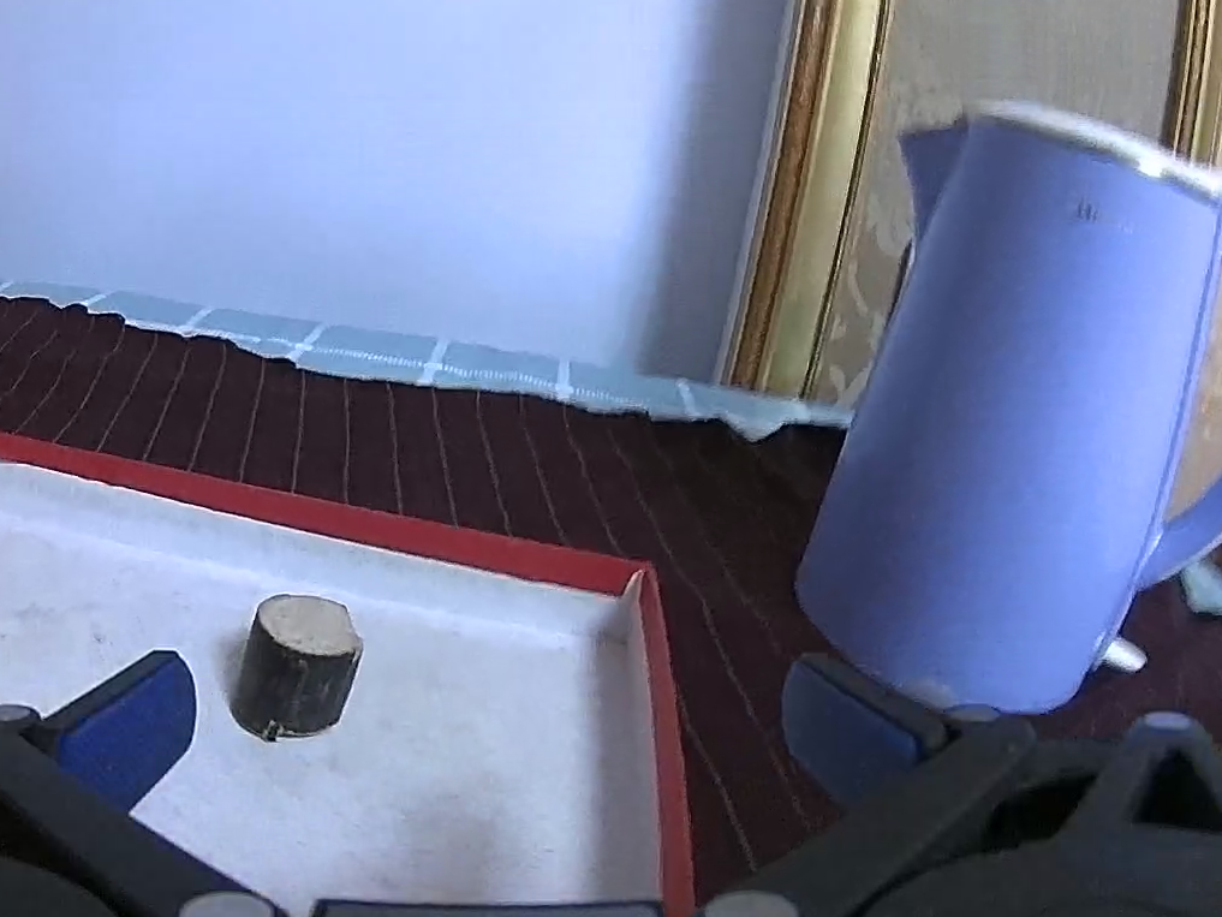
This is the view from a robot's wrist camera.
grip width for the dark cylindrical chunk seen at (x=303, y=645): 1.3 in
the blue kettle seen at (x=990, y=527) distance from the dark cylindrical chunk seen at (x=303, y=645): 9.6 in
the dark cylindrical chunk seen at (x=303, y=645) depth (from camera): 9.5 in
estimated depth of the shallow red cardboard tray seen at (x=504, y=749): 10.4 in
